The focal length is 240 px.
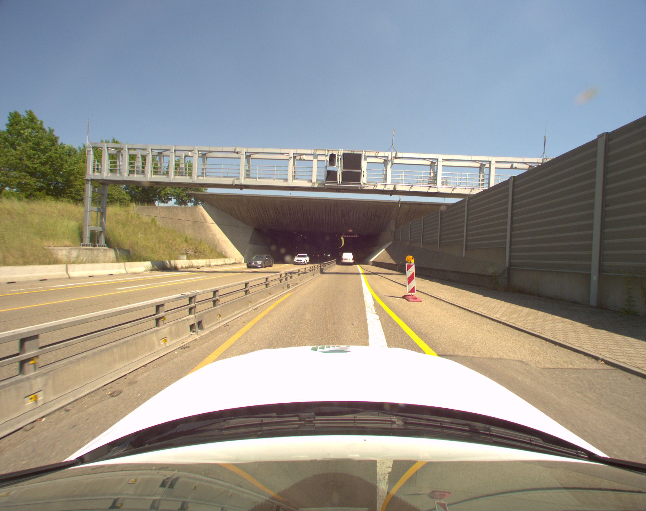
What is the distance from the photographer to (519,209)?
1111cm

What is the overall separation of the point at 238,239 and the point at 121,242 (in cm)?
1728

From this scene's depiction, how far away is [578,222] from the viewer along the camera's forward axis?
8.26 m

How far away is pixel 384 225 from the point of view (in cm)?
3859

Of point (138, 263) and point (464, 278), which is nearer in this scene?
point (464, 278)

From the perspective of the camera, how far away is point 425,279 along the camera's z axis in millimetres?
16759

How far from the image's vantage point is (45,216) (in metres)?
19.6

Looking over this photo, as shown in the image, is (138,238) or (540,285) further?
(138,238)

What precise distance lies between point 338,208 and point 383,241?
30.5 ft

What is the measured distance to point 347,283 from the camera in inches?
533

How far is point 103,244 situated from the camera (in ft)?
64.2

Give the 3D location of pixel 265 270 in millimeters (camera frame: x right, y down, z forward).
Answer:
(-6358, 1631, 24915)

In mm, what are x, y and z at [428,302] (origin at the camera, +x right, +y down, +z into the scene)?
(3406, 1624, 8194)

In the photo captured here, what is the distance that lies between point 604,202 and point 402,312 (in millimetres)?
7276

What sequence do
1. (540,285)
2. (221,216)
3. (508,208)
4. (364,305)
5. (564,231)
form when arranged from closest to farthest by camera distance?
(364,305) → (564,231) → (540,285) → (508,208) → (221,216)

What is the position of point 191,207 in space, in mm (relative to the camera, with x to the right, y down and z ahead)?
(-22653, -7671, 40233)

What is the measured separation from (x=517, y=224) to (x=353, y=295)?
334 inches

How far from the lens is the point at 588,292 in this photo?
7.72m

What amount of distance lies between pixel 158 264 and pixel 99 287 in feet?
33.3

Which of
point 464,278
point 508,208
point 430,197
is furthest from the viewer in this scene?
point 430,197

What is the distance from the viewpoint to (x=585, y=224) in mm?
8037

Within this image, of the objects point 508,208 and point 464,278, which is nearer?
point 508,208

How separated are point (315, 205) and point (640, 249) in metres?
32.1
